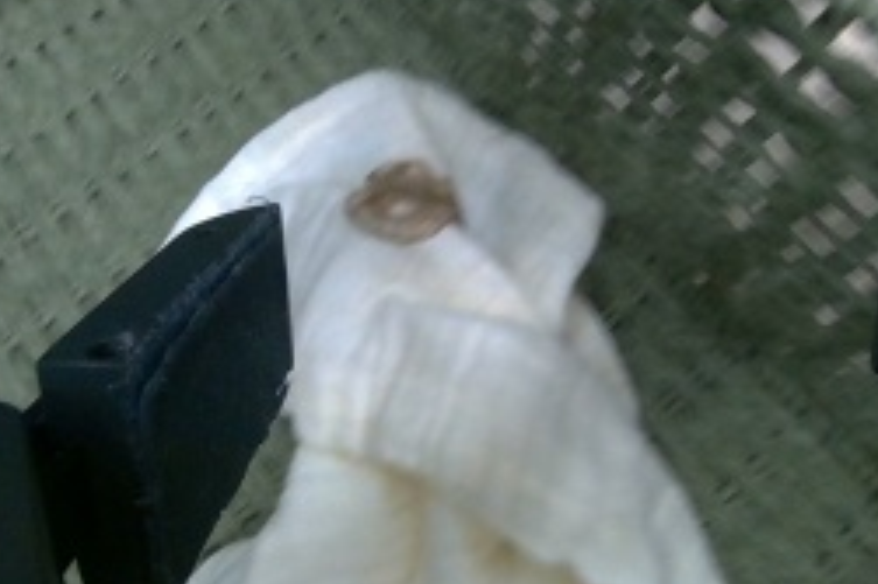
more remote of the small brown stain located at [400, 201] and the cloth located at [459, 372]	the small brown stain
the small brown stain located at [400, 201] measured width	2.6cm
